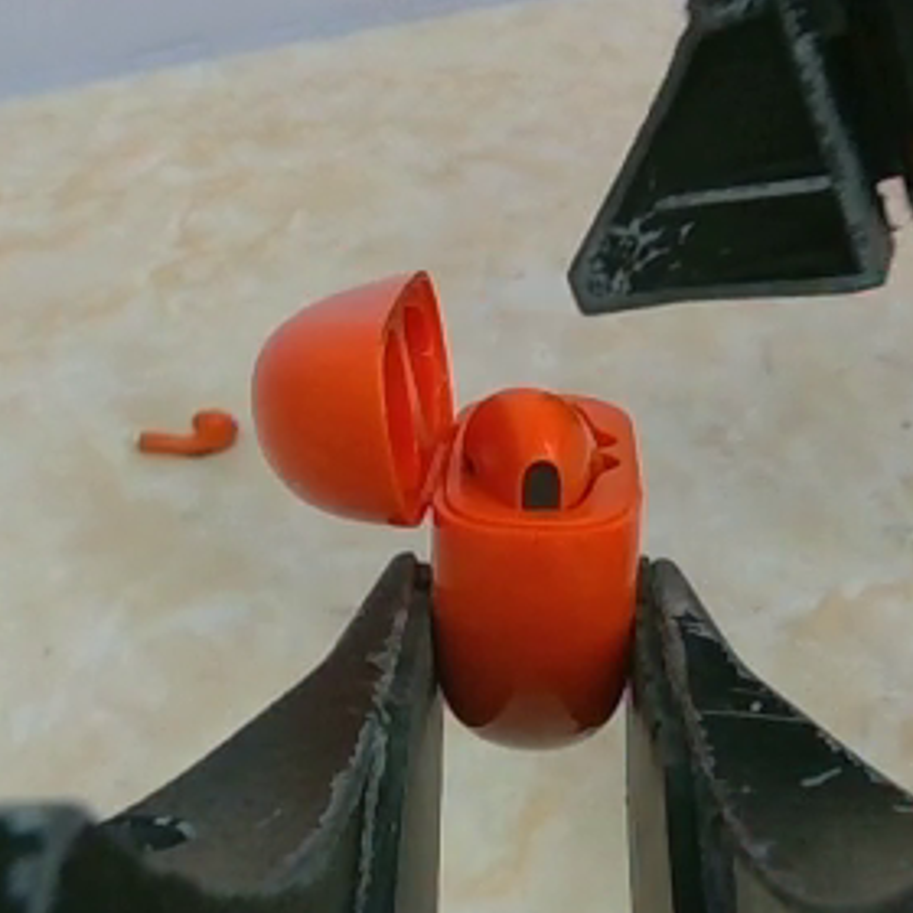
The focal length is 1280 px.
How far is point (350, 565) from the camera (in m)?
0.392
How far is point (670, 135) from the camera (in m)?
0.273
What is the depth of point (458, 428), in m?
0.129
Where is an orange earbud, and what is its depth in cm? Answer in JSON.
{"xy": [529, 477], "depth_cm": 11.8}
